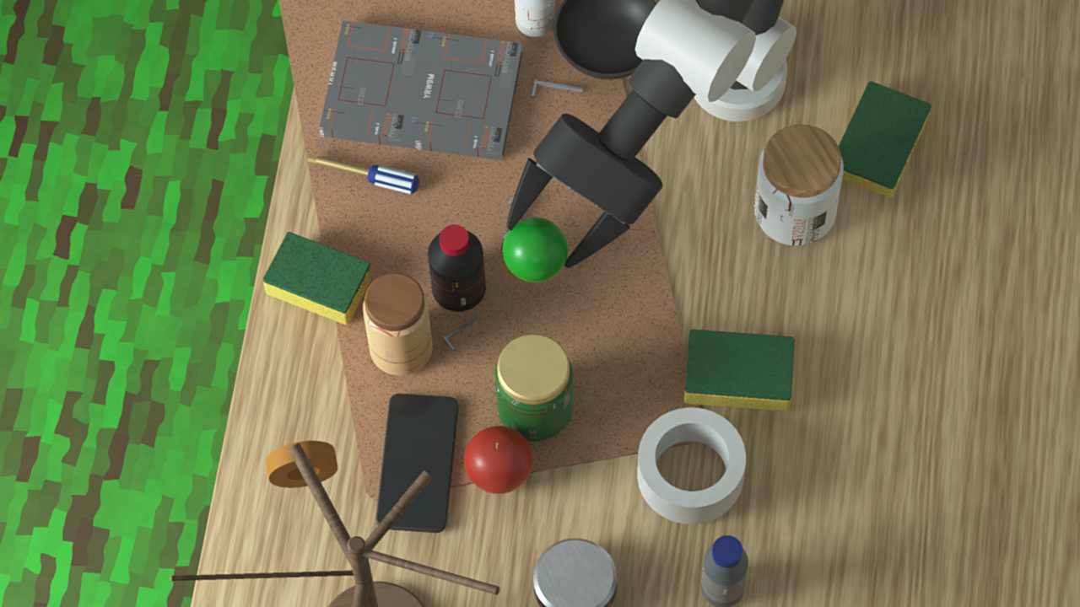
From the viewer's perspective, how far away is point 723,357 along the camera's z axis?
3.00 meters

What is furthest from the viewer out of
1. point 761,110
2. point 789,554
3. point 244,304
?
point 244,304

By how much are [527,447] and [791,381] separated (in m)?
0.28

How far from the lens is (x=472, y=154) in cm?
314.4

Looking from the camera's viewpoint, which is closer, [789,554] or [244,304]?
[789,554]

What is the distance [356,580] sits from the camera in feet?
8.97

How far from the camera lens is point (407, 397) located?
301.6 centimetres

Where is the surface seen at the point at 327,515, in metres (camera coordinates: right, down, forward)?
(-0.203, 0.203, 2.736)

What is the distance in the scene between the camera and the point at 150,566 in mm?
3856

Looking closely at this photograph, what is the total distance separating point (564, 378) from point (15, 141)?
1490mm

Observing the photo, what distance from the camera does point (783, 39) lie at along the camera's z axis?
3.08 meters

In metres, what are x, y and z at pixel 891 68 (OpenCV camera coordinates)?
(0.392, -0.262, 3.191)

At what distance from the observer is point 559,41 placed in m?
3.18

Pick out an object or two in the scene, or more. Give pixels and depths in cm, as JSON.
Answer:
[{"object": "bottle", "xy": [725, 572], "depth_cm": 284.3}, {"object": "bowl", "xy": [602, 35], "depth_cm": 320.7}]

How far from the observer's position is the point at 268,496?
298.2 cm

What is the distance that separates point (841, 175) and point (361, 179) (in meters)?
0.53

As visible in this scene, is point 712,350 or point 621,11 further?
point 621,11

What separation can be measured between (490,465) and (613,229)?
0.892ft
